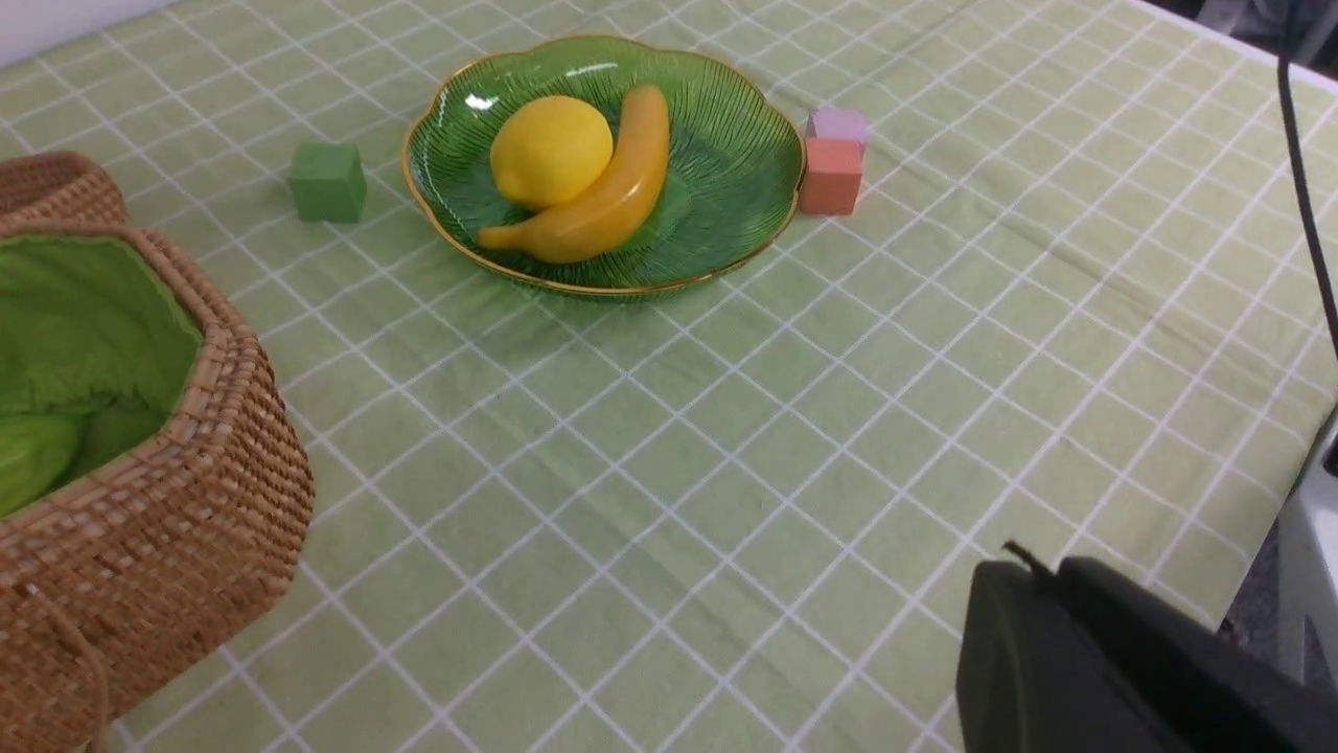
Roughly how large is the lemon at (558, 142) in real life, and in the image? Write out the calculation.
True span ≈ 7.9 cm
Edges: (499, 192), (597, 111)
Apparent span = √((597 - 499)² + (192 - 111)²) = 127 px
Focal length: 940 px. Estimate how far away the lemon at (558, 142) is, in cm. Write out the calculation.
Distance = focal length × true span / apparent span = 940 × 7.9 / 127 = 58.5 cm
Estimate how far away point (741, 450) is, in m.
0.530
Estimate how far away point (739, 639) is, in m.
0.458
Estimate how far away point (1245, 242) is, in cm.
67.7
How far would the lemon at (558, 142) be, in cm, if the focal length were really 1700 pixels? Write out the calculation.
Distance = focal length × true span / apparent span = 1700 × 7.9 / 127 = 105.7 cm
